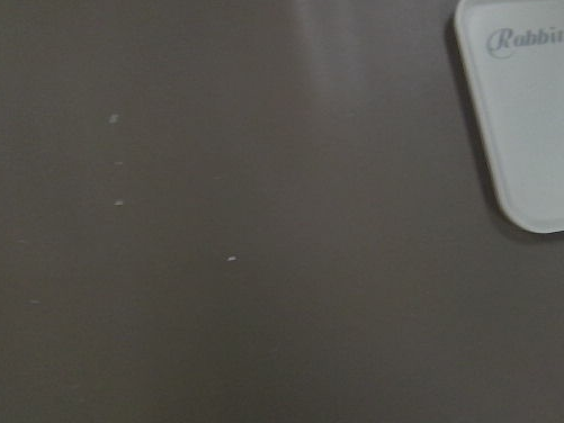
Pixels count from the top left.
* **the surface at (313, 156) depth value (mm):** 420
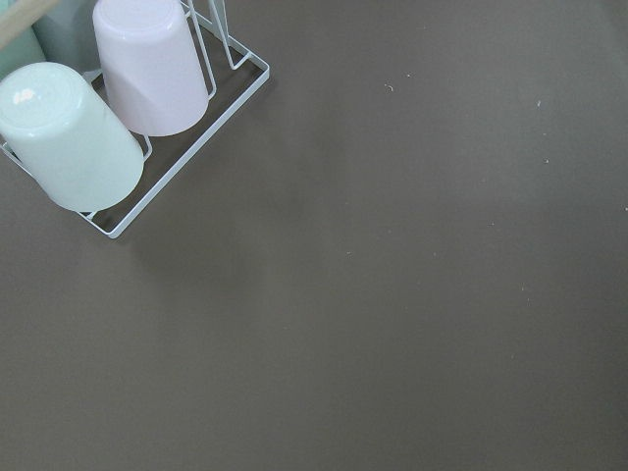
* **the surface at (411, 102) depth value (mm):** 477
